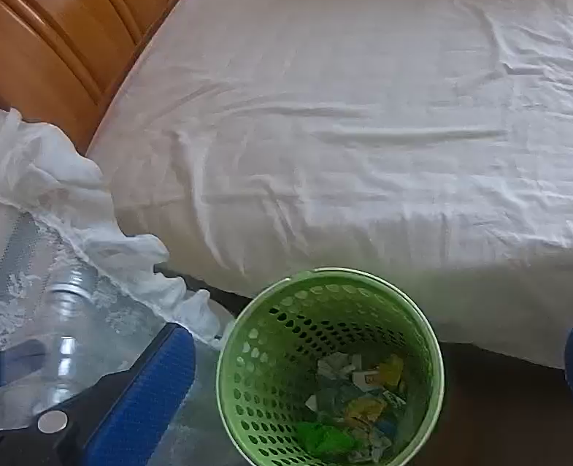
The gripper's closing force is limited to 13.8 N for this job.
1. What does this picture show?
A green perforated bin with some crumpled rubbish in it stands beside a bed with a white sheet, with lacy white fabric and a plastic bottle at the left.
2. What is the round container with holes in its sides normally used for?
Holding rubbish
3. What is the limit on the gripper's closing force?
13.8 N
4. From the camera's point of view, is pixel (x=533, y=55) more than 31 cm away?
yes
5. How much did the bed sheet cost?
The photo can't tell us what the sheet cost.
